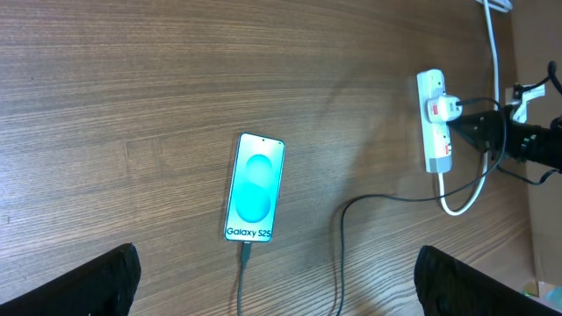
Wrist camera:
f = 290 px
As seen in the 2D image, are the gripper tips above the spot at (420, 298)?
Yes.
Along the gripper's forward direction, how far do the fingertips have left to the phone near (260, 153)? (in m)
0.287 metres ahead.
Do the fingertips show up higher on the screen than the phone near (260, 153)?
No.
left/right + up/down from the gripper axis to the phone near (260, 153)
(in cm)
The sideways and vertical offset from the gripper's axis to the phone near (260, 153) is 2.9 centimetres to the left and 9.4 centimetres down.
